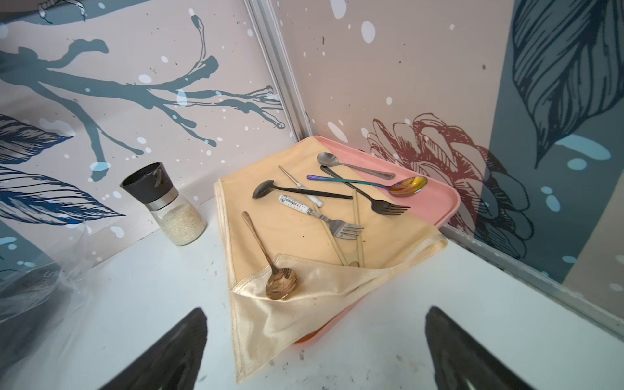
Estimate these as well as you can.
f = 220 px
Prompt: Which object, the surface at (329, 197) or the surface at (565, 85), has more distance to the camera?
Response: surface at (329, 197)

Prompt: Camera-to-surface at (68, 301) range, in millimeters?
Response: 365

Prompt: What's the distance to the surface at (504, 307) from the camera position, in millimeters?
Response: 183

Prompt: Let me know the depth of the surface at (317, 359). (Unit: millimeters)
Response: 199

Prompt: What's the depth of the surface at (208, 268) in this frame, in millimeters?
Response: 332

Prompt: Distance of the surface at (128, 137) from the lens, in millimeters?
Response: 456

